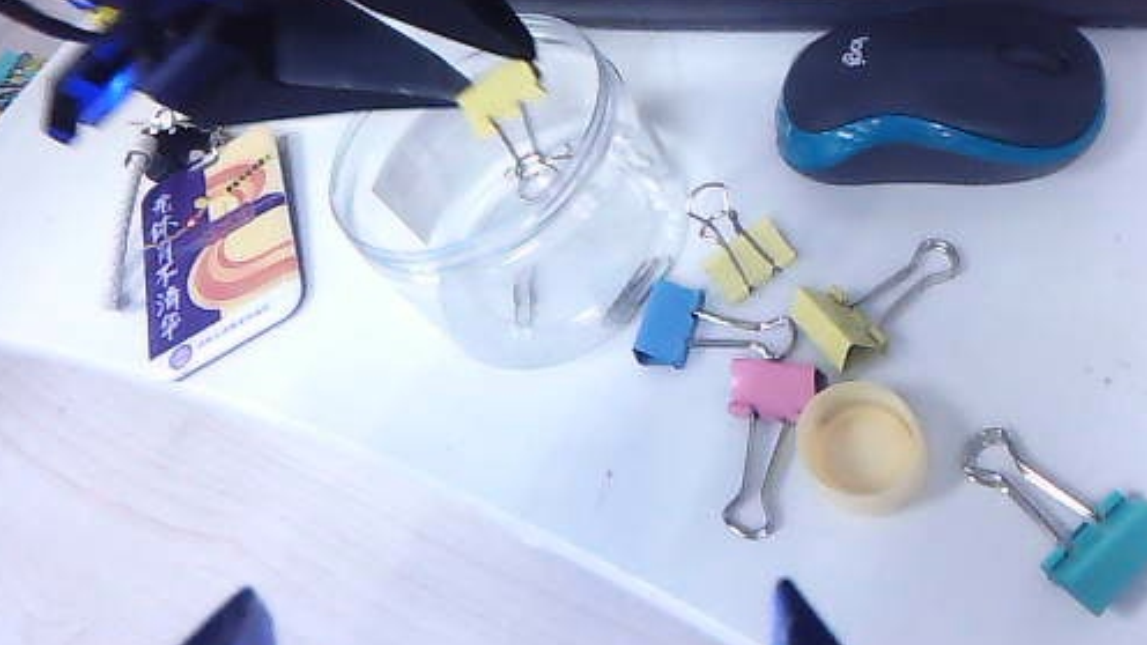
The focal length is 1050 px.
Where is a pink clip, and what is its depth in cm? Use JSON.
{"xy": [768, 389], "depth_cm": 29.7}
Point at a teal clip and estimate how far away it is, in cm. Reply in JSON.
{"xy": [1104, 555], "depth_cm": 23.3}
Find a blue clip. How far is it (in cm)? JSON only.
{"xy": [667, 340], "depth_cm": 32.3}
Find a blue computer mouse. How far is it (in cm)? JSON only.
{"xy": [933, 93], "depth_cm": 30.4}
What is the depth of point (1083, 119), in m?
0.300
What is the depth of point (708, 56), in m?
0.401
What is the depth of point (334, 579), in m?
0.398
